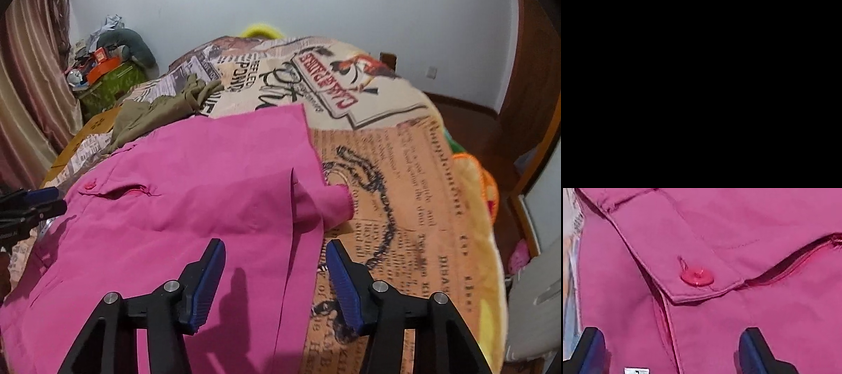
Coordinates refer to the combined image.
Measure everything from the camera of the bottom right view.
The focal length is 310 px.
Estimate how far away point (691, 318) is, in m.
0.142
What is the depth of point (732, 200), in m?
0.214
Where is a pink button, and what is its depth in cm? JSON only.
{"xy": [695, 278], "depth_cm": 15.6}
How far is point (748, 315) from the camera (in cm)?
14.6
